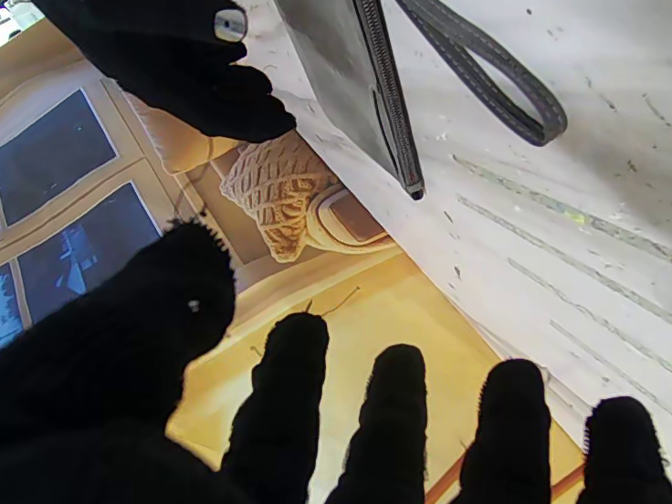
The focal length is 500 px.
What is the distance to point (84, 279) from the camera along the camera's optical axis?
704 mm

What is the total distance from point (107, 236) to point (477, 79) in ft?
2.096

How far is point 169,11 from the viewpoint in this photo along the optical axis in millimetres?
245

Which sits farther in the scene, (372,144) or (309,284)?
(309,284)

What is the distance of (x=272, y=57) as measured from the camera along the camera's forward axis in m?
0.632

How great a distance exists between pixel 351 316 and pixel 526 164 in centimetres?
37.1

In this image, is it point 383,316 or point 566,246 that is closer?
point 566,246

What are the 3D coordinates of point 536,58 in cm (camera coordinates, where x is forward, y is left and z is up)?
(21.3, -8.3, 8.0)

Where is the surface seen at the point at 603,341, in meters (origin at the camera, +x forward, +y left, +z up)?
(0.304, -0.165, -0.056)

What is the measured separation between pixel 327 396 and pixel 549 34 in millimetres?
443

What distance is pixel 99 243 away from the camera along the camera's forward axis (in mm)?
734

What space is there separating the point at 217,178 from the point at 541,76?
0.604 metres

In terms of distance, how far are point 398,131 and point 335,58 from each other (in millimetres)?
77

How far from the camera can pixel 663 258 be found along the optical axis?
214 millimetres

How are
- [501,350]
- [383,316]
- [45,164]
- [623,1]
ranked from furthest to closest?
[45,164], [383,316], [501,350], [623,1]

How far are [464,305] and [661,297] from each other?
12.05 inches

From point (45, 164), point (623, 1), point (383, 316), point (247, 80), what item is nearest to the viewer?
point (623, 1)

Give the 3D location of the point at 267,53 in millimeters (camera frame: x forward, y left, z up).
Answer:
(650, 87, 250)

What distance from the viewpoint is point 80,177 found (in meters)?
0.814

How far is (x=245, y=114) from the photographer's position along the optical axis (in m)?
0.326

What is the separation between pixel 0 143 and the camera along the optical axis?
2.951ft

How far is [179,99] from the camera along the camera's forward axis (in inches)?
12.08

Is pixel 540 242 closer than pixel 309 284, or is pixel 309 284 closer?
pixel 540 242
